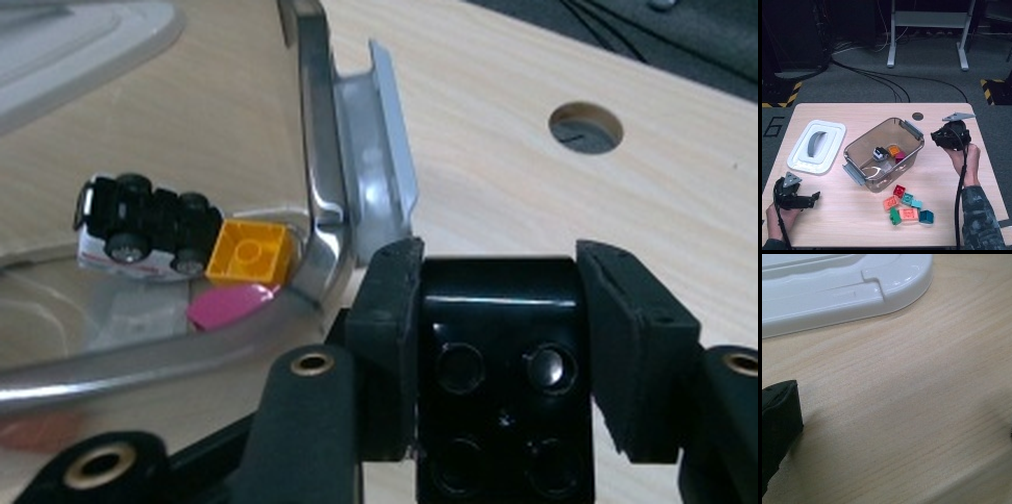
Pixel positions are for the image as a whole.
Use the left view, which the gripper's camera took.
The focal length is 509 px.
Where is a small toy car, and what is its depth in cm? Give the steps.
Position in the image: (143, 222)
Endpoints: (131, 277), (156, 187)
Size in pixels = sqrt((156 - 131)^2 + (277 - 187)^2) = 93 px
Real size ≈ 4.6 cm
Depth = focal length * real size / size in pixels = 509 * 4.6 / 93 = 25.2 cm
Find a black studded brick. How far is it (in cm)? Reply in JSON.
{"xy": [499, 376], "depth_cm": 8.7}
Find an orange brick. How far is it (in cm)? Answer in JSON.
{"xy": [248, 250], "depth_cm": 25.4}
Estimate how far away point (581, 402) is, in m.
0.09
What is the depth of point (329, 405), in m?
0.06
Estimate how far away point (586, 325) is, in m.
0.09
